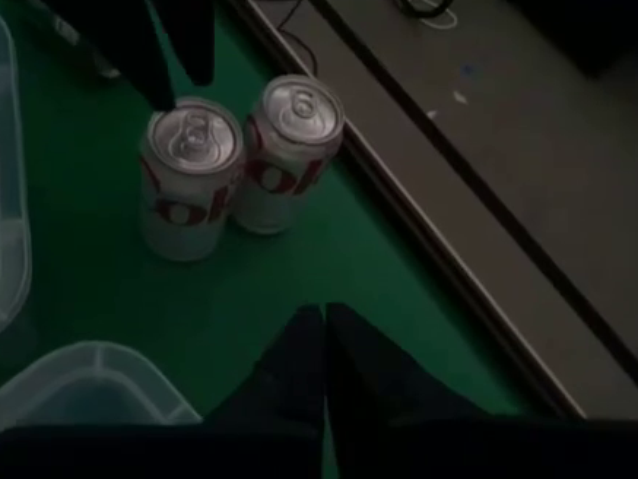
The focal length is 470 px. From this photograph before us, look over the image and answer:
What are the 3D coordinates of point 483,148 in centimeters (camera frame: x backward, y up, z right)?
(-179.0, 32.8, 58.5)

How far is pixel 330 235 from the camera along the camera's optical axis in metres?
0.42

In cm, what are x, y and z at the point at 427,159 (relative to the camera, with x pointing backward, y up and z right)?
(-167.4, 27.0, 36.1)

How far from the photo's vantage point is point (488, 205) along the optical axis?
167.2cm

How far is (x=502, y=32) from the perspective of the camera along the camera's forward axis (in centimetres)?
214.5

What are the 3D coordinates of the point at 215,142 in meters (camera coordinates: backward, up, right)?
(-0.274, 0.057, -0.061)

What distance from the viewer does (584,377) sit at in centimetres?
149.5

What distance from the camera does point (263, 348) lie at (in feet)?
1.16

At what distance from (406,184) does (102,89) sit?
1.28 m

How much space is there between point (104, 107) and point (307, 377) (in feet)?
1.30

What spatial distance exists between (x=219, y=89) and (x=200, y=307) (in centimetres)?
21.4

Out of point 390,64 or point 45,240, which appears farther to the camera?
point 390,64

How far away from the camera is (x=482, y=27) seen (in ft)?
6.96

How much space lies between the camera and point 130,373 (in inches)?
7.17

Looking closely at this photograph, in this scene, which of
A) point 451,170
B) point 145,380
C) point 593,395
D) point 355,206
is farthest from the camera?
point 451,170

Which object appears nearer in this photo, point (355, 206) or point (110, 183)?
point (110, 183)

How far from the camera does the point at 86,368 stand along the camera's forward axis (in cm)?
17.8

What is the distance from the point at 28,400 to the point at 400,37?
2.00m

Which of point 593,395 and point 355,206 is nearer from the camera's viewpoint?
point 355,206

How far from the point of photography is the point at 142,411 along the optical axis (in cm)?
18.3

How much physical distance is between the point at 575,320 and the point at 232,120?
1581mm

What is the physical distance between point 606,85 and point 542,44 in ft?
1.05

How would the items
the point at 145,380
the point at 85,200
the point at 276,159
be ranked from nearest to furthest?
the point at 145,380, the point at 276,159, the point at 85,200
